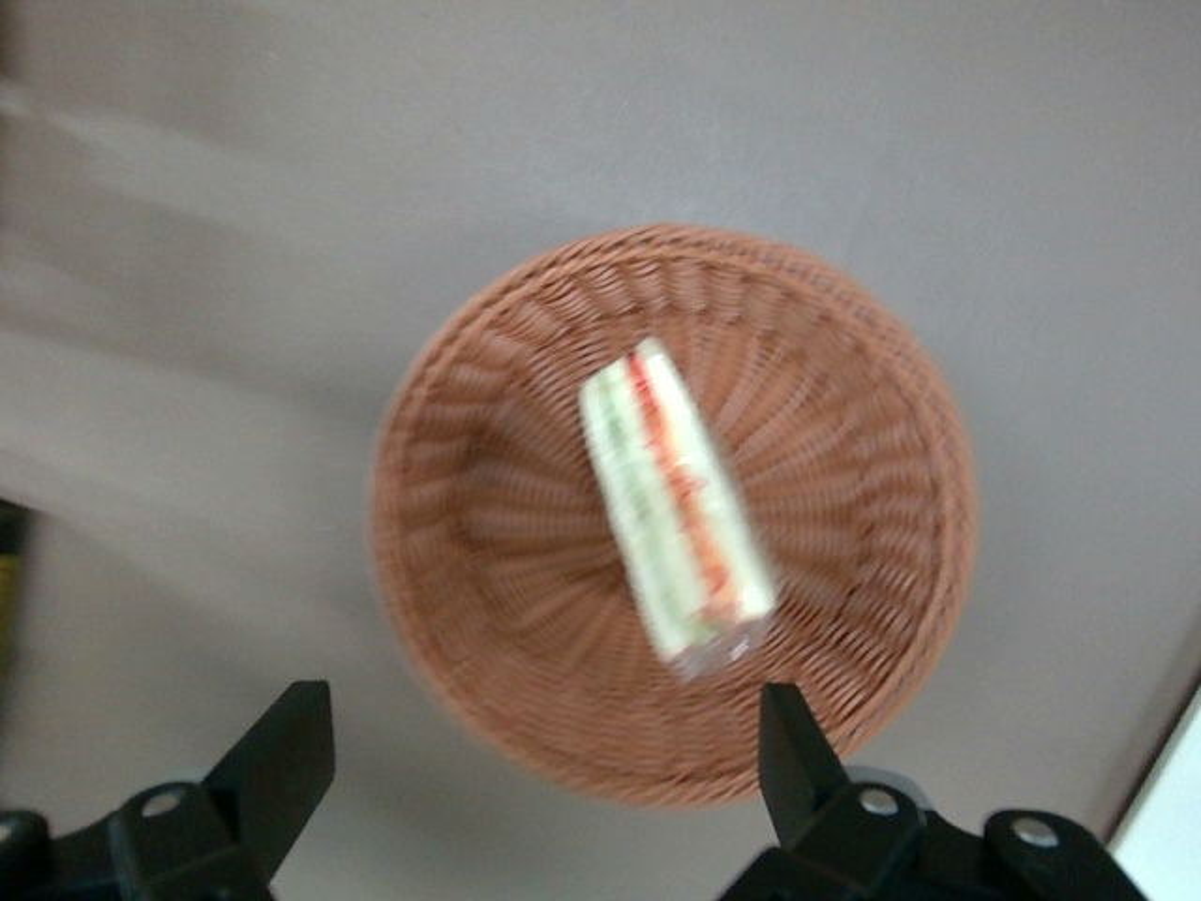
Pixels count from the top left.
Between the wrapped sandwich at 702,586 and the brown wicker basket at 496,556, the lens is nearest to the wrapped sandwich.
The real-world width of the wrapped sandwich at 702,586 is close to two inches.
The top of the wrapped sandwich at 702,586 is five inches above the tabletop.
